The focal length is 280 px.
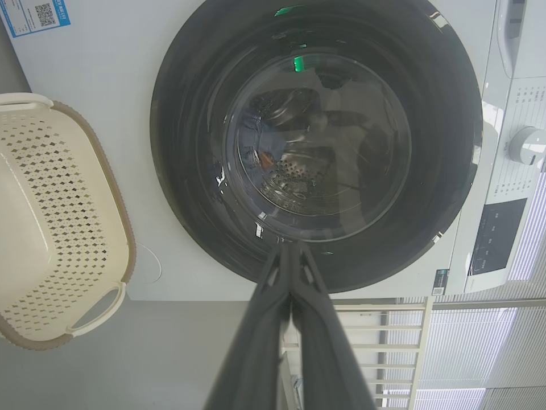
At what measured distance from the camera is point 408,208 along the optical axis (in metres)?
0.40

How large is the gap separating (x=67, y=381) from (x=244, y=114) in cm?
52.5

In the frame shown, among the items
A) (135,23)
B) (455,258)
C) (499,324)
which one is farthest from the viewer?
(499,324)

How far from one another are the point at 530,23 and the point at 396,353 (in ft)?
4.74

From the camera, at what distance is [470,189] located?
14.68 inches

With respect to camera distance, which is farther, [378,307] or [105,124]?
[378,307]

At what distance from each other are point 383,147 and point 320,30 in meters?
0.18

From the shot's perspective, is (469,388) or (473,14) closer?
(473,14)

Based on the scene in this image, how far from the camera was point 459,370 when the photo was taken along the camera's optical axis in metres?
1.30

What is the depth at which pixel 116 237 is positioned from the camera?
0.46 meters

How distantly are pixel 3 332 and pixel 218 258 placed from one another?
255 millimetres

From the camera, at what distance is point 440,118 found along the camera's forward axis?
0.33 meters

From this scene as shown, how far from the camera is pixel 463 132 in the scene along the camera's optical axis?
318mm

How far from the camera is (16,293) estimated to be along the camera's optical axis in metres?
0.41

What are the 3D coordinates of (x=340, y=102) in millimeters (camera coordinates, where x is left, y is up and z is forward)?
(-98, 150, 393)

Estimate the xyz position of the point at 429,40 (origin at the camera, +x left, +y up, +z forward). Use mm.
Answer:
(-172, 182, 283)

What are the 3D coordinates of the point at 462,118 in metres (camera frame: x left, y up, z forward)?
(-0.229, 0.104, 0.310)

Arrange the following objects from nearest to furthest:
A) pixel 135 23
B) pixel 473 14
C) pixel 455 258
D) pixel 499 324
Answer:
pixel 473 14, pixel 135 23, pixel 455 258, pixel 499 324

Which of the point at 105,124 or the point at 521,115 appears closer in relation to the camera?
the point at 521,115

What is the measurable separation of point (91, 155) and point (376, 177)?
417mm

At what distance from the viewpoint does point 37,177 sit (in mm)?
424

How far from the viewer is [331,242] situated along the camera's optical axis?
1.519 ft

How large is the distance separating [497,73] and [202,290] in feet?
1.90
